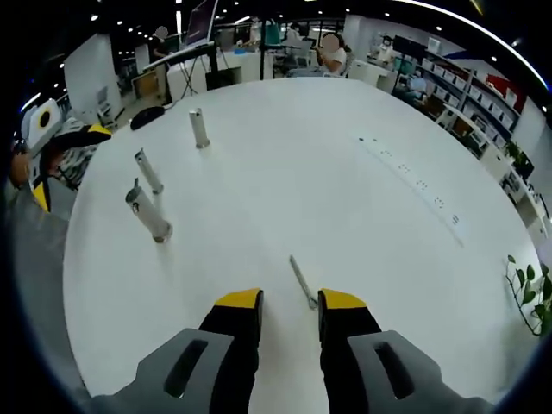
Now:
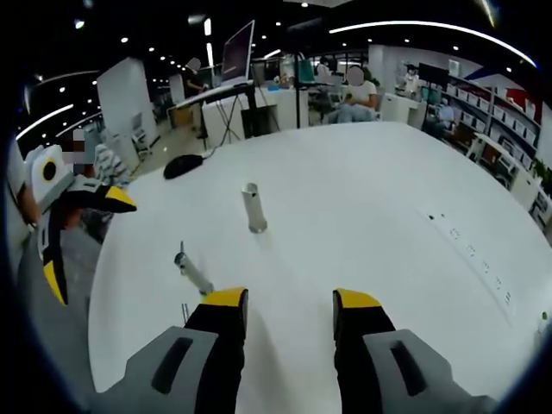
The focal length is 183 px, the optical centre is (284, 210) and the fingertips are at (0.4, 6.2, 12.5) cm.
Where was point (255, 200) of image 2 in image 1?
[199, 119]
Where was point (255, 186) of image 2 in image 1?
[203, 111]
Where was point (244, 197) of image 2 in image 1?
[191, 119]
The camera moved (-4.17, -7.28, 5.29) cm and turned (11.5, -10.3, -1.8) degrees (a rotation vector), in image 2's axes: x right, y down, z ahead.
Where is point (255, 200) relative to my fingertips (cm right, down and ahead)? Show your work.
In image 1: (199, 119)
Lens distortion: too large to triangulate
Depth by eye ≈ 21.0 cm
Right of the camera = (x - centre x) · depth / focal length = (255 - 284) · 21.0 / 183 = -3.3 cm
Down from the camera = (y - centre y) · depth / focal length = (200 - 210) · 21.0 / 183 = -1.1 cm
Offset = (right, down, depth) - fingertips = (-3.3, -1.1, 21.0) - (0.4, 6.2, 12.5) = (-3.7, -7.3, 8.5) cm
Between the fingers? no
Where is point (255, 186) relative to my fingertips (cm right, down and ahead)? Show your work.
In image 1: (203, 111)
Lens distortion: too large to triangulate
Depth by eye ≈ 20.7 cm
Right of the camera = (x - centre x) · depth / focal length = (255 - 284) · 20.7 / 183 = -3.3 cm
Down from the camera = (y - centre y) · depth / focal length = (186 - 210) · 20.7 / 183 = -2.7 cm
Offset = (right, down, depth) - fingertips = (-3.3, -2.7, 20.7) - (0.4, 6.2, 12.5) = (-3.7, -8.9, 8.2) cm
Between the fingers? no
